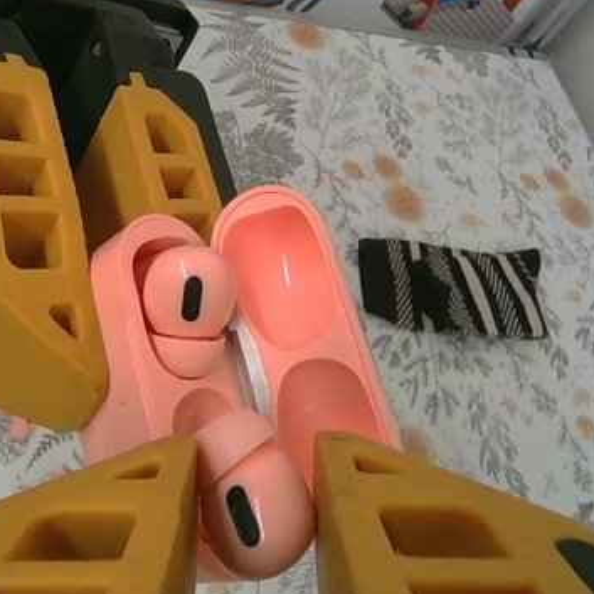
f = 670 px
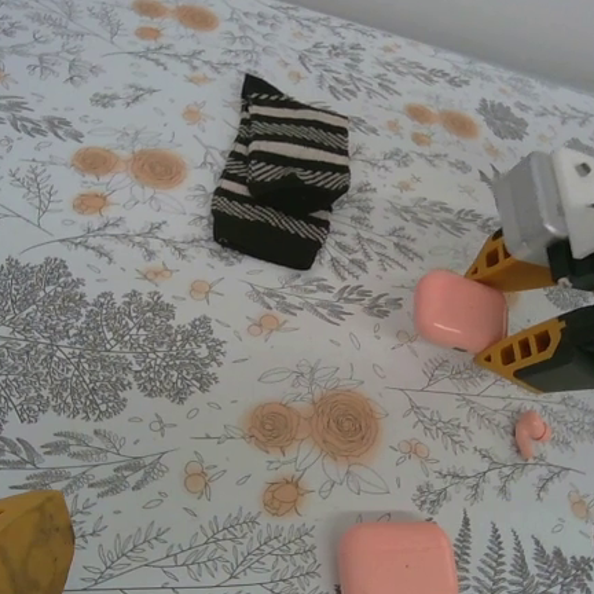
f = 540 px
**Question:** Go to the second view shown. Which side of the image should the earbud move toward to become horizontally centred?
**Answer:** Left.

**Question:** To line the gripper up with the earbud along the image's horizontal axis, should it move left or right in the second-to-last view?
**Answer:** Left.

